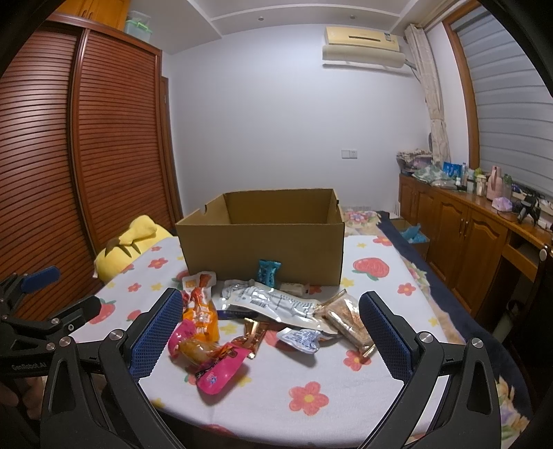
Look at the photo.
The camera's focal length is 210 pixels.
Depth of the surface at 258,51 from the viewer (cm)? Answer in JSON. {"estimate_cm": 169.2}
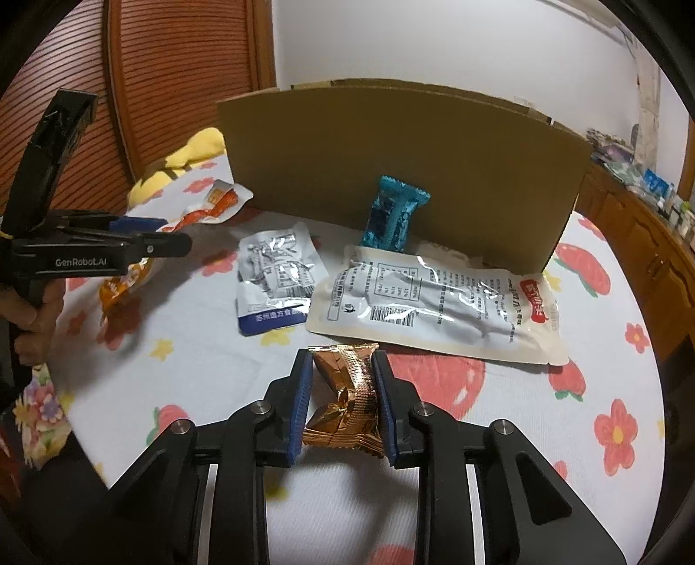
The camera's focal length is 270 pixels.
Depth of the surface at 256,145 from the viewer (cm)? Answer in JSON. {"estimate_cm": 20.7}
